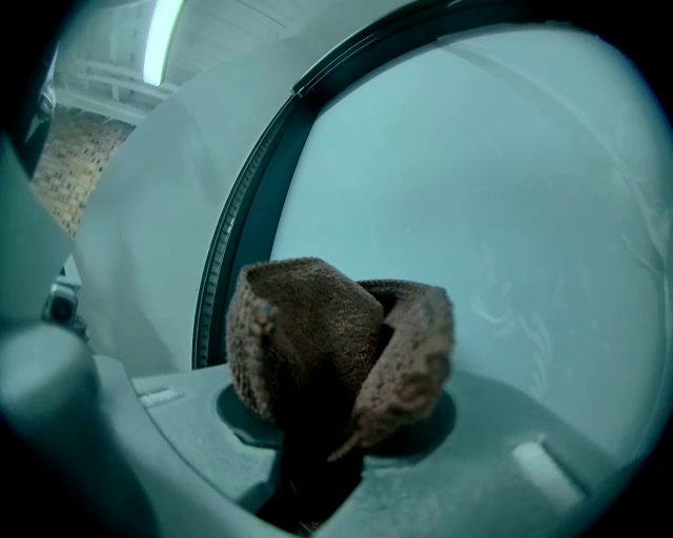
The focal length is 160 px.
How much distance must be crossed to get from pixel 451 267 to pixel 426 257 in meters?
0.016

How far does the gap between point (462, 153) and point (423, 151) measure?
0.111 feet

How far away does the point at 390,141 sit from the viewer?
13.7cm

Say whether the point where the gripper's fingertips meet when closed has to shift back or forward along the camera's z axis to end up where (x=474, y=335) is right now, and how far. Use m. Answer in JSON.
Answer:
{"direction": "back", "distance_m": 0.047}

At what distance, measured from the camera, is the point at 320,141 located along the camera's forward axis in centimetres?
27.3

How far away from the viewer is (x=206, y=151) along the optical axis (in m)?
0.246

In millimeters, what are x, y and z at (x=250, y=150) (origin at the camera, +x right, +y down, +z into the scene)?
(-215, -295, 317)

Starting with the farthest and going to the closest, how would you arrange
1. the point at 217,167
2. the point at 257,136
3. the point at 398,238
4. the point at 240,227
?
the point at 257,136
the point at 217,167
the point at 240,227
the point at 398,238

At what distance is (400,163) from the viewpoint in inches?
4.78

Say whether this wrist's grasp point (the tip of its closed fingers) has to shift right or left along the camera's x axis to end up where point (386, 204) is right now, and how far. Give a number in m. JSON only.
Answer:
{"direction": "right", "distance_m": 0.047}

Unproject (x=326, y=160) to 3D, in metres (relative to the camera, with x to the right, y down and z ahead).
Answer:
(-0.016, -0.171, 0.224)

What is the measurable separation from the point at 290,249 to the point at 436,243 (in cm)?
17.6

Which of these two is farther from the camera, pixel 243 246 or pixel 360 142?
pixel 243 246

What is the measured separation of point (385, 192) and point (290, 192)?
220 millimetres

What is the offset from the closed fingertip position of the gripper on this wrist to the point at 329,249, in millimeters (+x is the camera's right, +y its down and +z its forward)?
(0, -71, 47)

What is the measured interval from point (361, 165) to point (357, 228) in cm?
8.4

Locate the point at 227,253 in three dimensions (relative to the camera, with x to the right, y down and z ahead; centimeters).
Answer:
(-16.4, -2.1, 21.2)

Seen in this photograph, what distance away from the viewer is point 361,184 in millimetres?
149

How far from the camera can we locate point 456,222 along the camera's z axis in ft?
0.262

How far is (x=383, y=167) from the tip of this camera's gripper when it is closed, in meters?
0.160

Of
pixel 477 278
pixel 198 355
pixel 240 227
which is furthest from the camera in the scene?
pixel 240 227

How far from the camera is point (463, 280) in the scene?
0.071 m

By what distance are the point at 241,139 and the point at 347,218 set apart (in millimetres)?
402

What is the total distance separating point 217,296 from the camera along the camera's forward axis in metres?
0.195

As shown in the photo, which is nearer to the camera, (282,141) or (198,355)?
(198,355)

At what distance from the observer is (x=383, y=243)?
11.3cm

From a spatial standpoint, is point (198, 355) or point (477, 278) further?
point (198, 355)
